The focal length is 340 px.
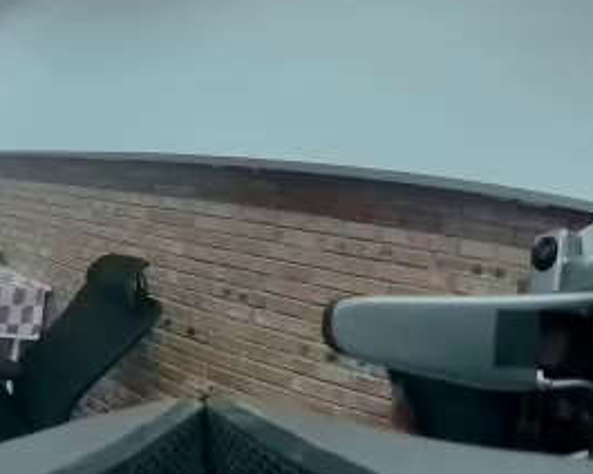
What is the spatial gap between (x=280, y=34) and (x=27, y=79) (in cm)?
156.9

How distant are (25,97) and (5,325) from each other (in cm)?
133.3

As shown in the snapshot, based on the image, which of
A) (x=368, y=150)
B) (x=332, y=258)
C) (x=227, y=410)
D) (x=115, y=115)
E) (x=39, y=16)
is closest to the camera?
(x=227, y=410)

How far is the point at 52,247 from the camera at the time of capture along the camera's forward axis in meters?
1.38

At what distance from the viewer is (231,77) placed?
1168 mm

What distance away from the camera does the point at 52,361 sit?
2.866 ft

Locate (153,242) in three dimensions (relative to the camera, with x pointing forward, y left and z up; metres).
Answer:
(1.269, 0.568, -0.024)

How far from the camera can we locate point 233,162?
117.1cm

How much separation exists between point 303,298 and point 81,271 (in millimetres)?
1007

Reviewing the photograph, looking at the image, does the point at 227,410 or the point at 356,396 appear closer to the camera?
the point at 227,410

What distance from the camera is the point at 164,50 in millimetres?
1263

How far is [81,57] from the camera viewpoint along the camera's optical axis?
1.39 meters

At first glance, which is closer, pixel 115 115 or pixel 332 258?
pixel 332 258

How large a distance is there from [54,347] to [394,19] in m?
1.64

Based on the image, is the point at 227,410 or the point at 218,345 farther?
the point at 218,345

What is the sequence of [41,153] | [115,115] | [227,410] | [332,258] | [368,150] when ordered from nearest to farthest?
[227,410] → [368,150] → [332,258] → [115,115] → [41,153]

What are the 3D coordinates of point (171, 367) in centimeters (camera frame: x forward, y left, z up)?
(116.6, 45.2, -50.3)

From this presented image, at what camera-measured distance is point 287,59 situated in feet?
3.73

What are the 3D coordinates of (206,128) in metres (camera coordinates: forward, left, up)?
(1.155, 0.310, 0.396)

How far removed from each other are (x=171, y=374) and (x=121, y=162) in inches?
37.88

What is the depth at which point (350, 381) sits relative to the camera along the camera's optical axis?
1.05 m

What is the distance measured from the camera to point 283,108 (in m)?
1.11

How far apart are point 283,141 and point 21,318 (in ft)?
4.43
